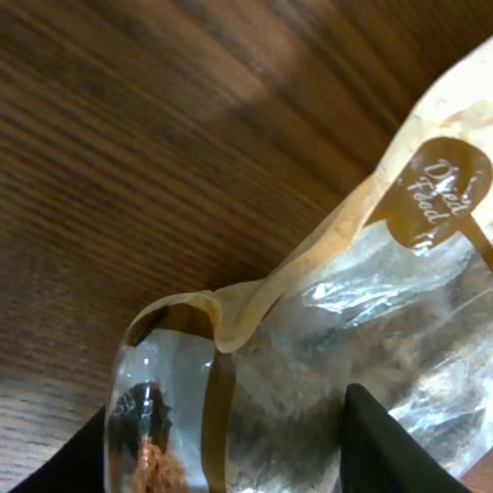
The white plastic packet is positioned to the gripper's right.
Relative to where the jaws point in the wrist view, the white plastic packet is 1.1 cm up.
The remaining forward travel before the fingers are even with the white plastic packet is 4.1 cm.
